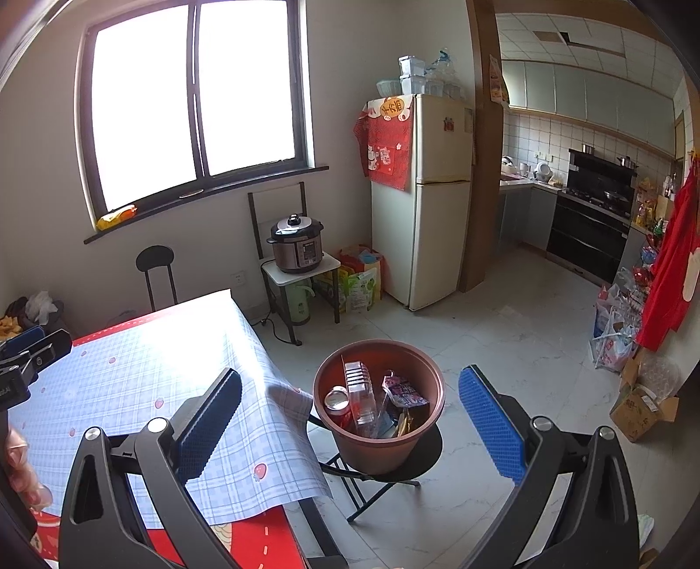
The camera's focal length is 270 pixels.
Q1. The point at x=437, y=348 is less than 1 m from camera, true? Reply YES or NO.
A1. NO

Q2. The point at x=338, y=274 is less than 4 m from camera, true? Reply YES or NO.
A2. YES

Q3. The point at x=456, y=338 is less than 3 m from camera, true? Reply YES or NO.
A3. YES

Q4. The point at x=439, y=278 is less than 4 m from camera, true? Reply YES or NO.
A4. YES

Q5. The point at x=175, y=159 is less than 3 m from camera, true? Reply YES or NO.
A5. YES

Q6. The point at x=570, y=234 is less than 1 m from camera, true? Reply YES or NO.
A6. NO

